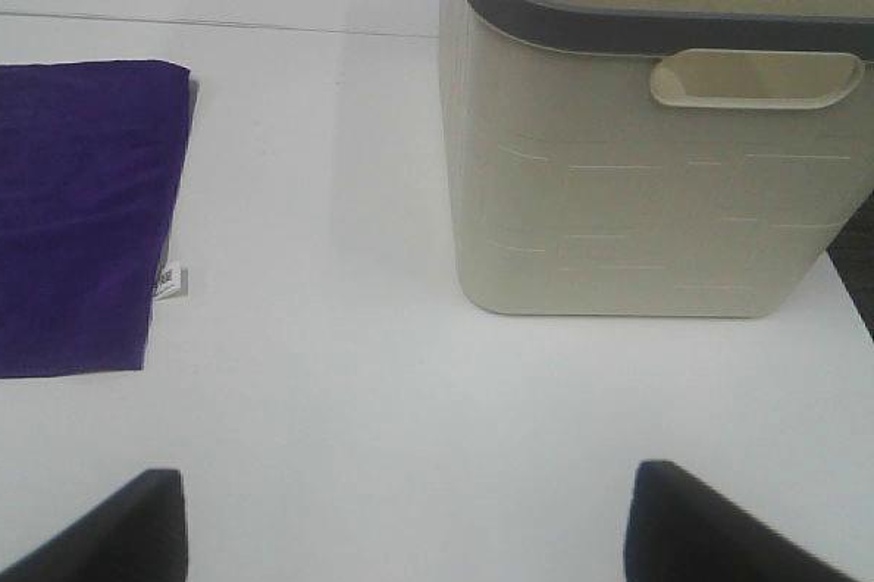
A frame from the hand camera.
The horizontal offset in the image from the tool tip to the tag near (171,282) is 14.3 cm left.
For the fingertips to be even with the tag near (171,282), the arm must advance 35.5 cm.
